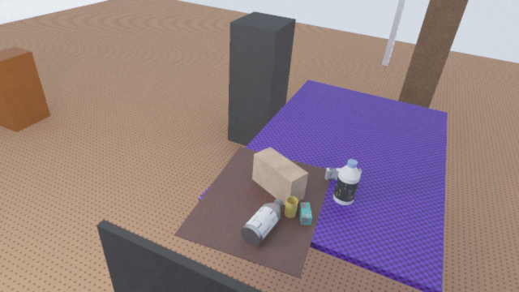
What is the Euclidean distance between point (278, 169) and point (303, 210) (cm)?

14.6 centimetres

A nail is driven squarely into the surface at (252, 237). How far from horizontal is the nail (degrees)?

1 deg

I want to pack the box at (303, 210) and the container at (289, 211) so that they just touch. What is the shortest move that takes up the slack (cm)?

1.2 centimetres

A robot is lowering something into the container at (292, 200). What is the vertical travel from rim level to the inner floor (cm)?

4.8 centimetres

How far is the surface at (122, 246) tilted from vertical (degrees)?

0 deg

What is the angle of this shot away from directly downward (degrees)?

56 deg

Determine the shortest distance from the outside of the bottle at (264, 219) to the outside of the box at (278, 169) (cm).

2.8 centimetres

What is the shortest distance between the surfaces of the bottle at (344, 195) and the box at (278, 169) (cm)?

10.1 centimetres

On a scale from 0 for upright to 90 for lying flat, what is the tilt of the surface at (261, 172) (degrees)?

0 deg

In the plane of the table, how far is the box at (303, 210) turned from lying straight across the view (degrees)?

89 deg

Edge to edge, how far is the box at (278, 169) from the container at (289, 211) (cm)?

0.8 centimetres

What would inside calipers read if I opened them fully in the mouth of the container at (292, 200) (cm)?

3.4 centimetres

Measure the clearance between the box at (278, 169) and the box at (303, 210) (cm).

2.3 centimetres

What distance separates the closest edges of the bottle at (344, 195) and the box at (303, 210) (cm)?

10.7 centimetres

